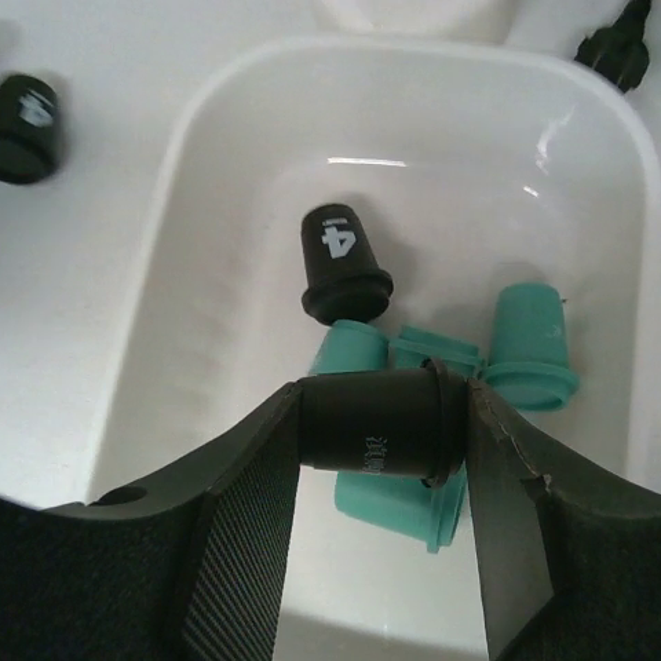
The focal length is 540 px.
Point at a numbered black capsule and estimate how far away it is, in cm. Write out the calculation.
Position in the image: (349, 288)
Edges: (347, 207), (347, 318)
Apparent size = 318 - 207 = 111 px
Actual size: about 4.5 cm
Depth = focal length * actual size / apparent size = 540 * 4.5 / 111 = 21.9 cm
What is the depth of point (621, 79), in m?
0.23
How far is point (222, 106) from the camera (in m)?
0.20
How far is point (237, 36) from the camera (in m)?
0.27
